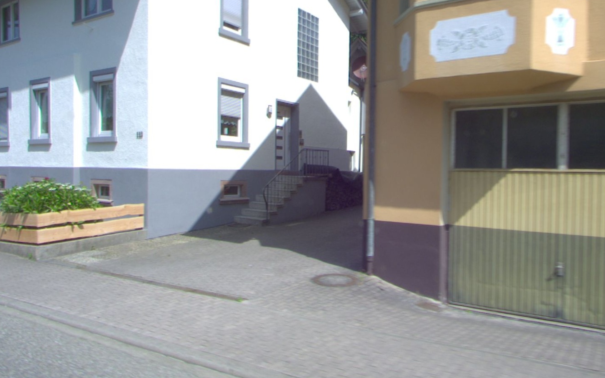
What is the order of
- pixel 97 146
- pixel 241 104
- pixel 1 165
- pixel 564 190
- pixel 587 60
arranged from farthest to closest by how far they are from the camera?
pixel 1 165 > pixel 241 104 > pixel 97 146 > pixel 564 190 > pixel 587 60

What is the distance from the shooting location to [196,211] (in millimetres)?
11995

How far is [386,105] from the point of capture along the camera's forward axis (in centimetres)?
686

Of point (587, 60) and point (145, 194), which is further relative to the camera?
point (145, 194)

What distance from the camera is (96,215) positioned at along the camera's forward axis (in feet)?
32.7

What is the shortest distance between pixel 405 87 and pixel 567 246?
3070 millimetres

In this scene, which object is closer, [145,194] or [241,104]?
[145,194]

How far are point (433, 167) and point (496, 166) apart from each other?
0.87 metres

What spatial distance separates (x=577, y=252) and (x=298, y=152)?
1068 cm

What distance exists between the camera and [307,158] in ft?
51.6

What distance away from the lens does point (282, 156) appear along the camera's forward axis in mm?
15060

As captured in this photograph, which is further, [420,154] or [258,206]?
[258,206]

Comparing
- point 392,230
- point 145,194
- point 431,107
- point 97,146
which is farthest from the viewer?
point 97,146

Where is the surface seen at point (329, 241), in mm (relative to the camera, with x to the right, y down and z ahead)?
(620, 1143, 9992)

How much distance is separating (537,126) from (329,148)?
37.1 feet

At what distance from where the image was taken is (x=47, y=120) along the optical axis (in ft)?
46.1

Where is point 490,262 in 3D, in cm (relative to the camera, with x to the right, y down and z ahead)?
(269, 102, 615)

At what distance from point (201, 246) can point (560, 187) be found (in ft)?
23.3

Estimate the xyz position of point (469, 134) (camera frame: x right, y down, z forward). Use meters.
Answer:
(2.45, -0.77, 6.34)

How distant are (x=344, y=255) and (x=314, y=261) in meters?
0.72

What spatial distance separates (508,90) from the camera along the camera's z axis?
18.7 ft

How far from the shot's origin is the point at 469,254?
6.36 meters

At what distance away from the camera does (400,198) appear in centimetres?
679
